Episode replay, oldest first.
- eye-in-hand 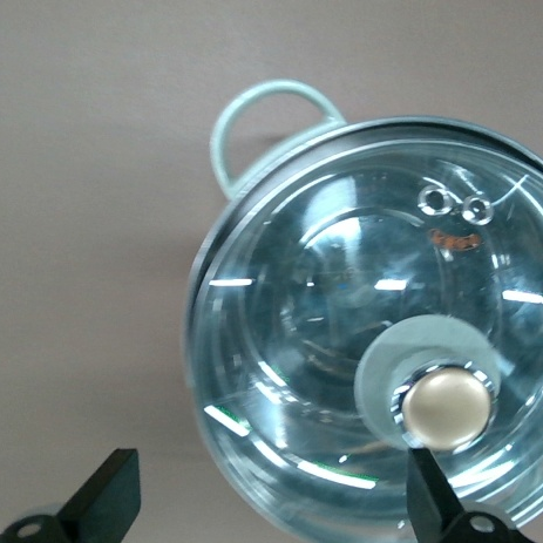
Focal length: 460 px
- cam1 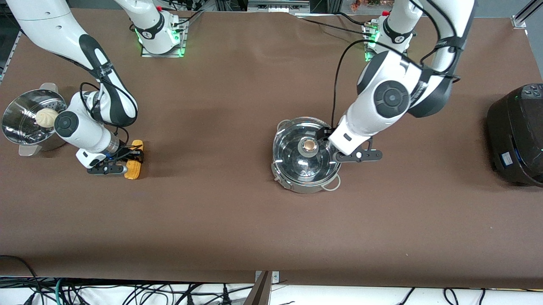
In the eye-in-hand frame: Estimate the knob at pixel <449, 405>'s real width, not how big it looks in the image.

3.7cm

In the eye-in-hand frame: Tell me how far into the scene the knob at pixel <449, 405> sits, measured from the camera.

19.1cm

